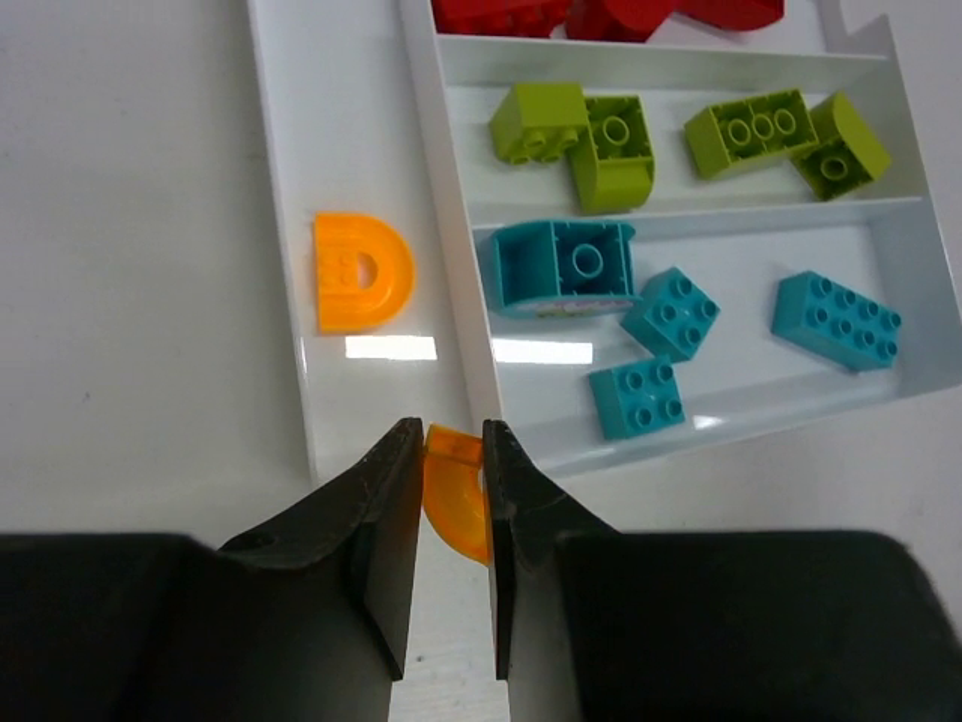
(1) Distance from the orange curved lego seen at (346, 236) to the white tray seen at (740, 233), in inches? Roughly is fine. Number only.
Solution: 8
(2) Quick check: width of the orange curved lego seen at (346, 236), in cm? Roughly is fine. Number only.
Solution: 4
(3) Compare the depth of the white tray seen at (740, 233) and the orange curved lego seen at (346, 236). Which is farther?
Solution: white tray
